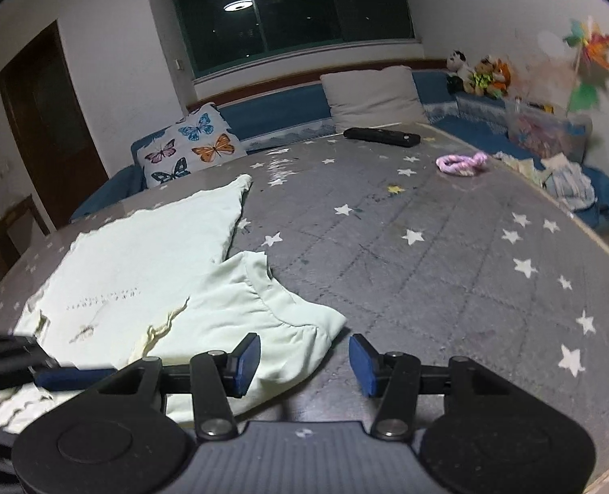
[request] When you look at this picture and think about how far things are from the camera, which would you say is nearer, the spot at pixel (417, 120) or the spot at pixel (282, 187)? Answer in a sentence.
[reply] Looking at the spot at pixel (417, 120) and the spot at pixel (282, 187), the camera sits closer to the spot at pixel (282, 187).
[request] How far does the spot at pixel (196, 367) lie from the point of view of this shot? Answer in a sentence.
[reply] The spot at pixel (196, 367) is at a depth of 8.4 centimetres.
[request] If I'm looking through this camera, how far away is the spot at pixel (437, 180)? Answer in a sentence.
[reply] From the lens, the spot at pixel (437, 180) is about 35.3 centimetres away.
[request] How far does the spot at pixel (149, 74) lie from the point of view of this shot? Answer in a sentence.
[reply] The spot at pixel (149, 74) appears at a camera distance of 163.6 centimetres.
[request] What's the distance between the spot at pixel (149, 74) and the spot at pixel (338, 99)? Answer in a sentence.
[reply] From the spot at pixel (149, 74) to the spot at pixel (338, 99) it is 134.4 centimetres.
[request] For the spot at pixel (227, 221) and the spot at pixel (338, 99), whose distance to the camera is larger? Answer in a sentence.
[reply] Seen from the camera, of the spot at pixel (227, 221) and the spot at pixel (338, 99) the further one is the spot at pixel (338, 99).
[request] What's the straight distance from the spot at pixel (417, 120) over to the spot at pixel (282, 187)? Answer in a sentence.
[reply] A straight line from the spot at pixel (417, 120) to the spot at pixel (282, 187) would be 158.0 centimetres long.
